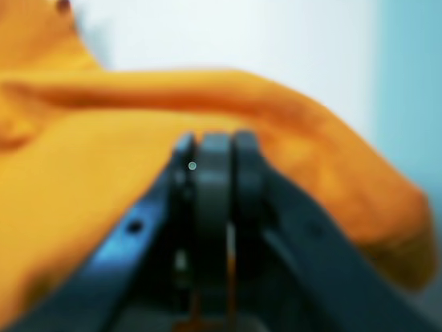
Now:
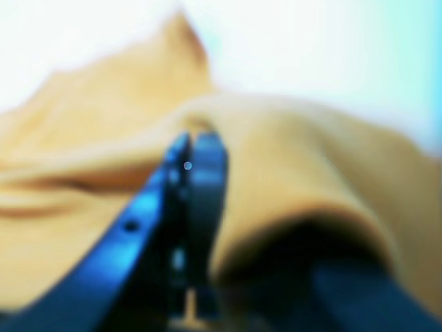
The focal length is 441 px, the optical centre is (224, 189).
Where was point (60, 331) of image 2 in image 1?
on the gripper
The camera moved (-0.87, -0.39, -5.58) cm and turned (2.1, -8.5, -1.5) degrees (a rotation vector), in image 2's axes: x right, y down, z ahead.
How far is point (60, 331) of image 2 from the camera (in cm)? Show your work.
In image 1: it moves with the camera, so can't triangulate
Estimated depth: about 5.9 cm
